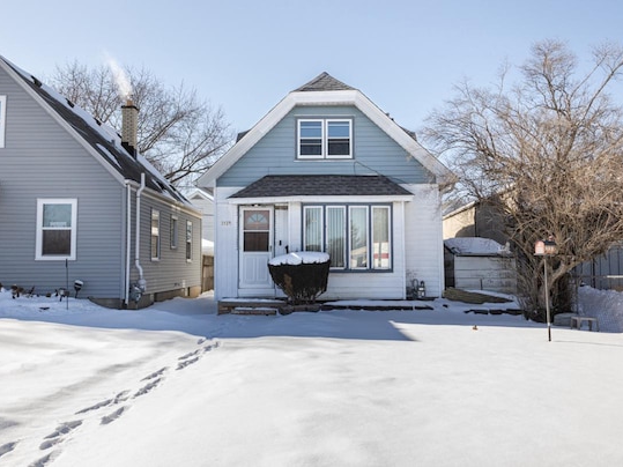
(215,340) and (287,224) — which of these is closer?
(215,340)

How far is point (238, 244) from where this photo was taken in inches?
554

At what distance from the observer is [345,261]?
13.6 meters

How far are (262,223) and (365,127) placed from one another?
3821mm

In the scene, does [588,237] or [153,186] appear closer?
[588,237]

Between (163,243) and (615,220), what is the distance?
12210 mm

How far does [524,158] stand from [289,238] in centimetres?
593

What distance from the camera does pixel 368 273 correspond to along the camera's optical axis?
13637mm

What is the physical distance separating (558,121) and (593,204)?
188 cm

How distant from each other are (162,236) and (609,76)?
1250cm

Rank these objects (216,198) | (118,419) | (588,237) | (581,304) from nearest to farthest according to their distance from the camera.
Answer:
(118,419)
(588,237)
(581,304)
(216,198)

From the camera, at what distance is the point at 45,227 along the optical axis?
13.5 meters

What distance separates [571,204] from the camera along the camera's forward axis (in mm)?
9611

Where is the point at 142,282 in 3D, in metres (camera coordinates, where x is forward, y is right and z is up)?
(13.77, -4.29, -1.25)

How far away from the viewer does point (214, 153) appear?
31.7 metres

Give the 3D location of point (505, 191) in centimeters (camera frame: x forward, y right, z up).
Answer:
(1064, 390, 85)

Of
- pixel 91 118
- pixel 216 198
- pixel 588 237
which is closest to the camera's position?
pixel 588 237

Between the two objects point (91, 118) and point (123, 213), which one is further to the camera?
point (91, 118)

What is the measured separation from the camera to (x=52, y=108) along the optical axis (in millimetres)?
13399

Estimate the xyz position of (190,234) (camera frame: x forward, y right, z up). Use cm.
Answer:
(1972, -443, -2)

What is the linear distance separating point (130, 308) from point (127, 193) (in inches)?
112

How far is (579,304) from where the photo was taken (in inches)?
473

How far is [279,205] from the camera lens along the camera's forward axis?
1398 cm
